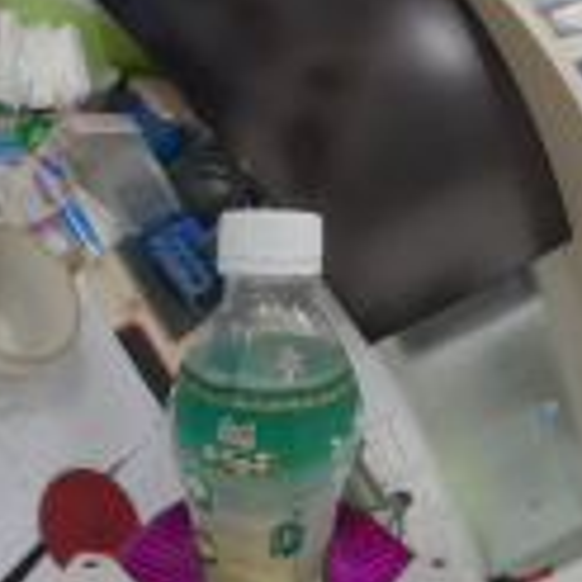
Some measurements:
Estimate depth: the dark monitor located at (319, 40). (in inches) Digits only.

14

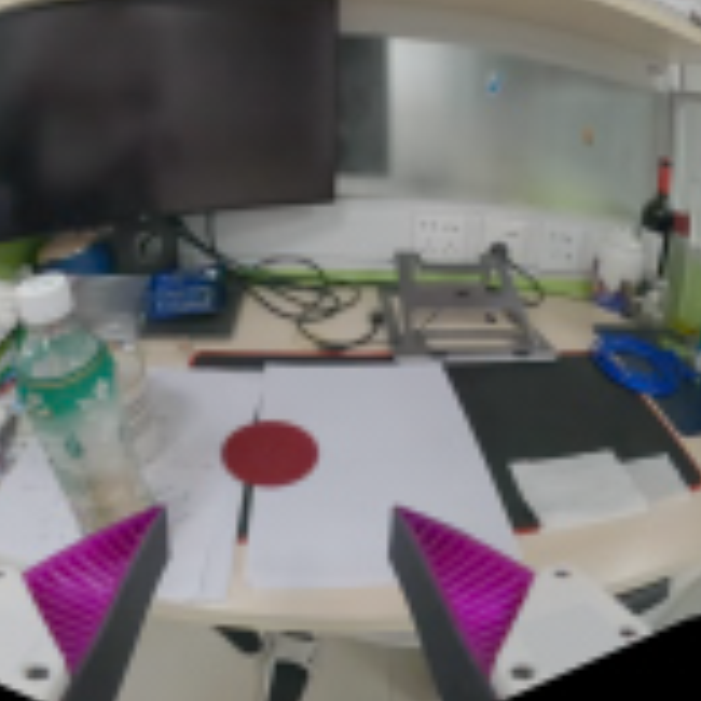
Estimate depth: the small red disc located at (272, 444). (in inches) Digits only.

17

